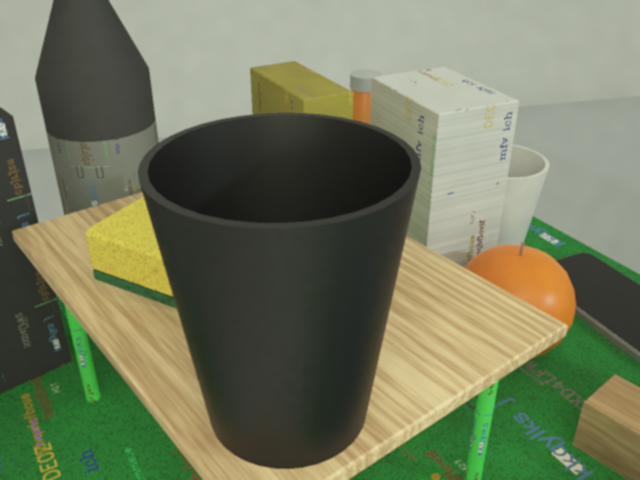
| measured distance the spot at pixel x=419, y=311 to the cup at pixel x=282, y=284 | 15.2 cm. |
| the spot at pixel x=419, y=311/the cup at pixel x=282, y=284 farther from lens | The spot at pixel x=419, y=311. |
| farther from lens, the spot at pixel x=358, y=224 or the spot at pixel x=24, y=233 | The spot at pixel x=24, y=233. |
